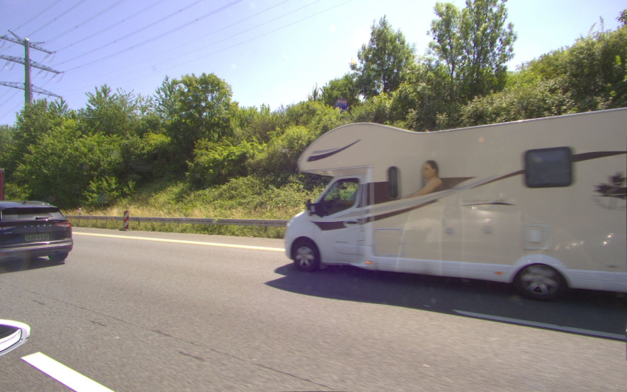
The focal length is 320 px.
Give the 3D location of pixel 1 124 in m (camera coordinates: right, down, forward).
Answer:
(-55.97, -13.25, 57.41)

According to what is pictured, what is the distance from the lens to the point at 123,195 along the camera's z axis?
31.0m

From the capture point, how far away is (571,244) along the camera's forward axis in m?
4.71

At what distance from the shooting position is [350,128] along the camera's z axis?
644 centimetres

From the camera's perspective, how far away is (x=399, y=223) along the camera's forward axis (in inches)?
236

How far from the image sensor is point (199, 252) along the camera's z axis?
10223 millimetres

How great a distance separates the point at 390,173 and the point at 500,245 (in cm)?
216

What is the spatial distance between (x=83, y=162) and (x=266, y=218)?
24.6 meters

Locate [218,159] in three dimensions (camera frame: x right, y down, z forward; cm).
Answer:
(-745, -322, 2513)

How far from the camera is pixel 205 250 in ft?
35.1

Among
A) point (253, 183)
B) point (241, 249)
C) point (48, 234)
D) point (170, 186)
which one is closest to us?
point (48, 234)

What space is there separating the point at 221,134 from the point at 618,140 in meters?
29.2

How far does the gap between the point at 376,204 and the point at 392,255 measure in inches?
39.2

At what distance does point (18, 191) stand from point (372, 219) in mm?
50179

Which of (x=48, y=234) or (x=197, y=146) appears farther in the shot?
(x=197, y=146)

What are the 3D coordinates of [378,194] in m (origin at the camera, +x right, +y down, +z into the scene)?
(1.27, -0.14, 6.31)

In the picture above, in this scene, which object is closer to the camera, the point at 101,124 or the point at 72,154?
the point at 72,154

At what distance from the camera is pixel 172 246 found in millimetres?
11443

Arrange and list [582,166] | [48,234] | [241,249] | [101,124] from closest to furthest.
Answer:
[582,166]
[48,234]
[241,249]
[101,124]

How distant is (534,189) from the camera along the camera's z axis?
4.95 m

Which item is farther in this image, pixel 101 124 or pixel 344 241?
pixel 101 124

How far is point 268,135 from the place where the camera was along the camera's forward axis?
28435 mm

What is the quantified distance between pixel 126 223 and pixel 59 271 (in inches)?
544
